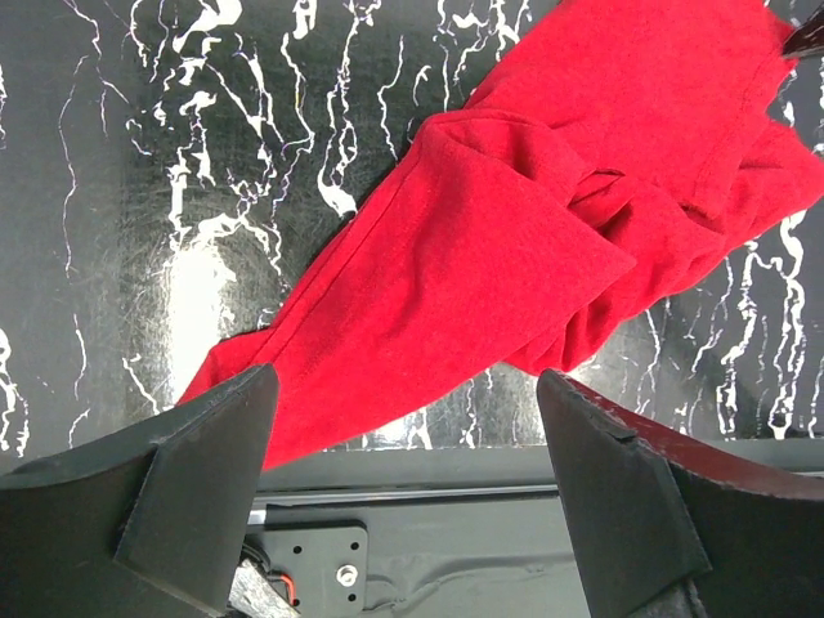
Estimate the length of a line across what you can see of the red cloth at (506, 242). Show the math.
Actual span ≈ 20.1 cm
Edge pixels: (425, 123), (585, 358)
Span in pixels = √((585 − 425)² + (358 − 123)²) = 284 px
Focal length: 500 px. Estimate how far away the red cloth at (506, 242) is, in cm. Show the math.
Depth = focal length × actual span / span in pixels = 500 × 20.1 / 284 = 35.4 cm
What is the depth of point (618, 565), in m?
0.093
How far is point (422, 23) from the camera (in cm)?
33.7
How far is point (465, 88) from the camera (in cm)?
34.8
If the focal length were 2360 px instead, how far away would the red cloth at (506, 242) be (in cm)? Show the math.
Depth = focal length × actual span / span in pixels = 2360 × 20.1 / 284 = 167.0 cm
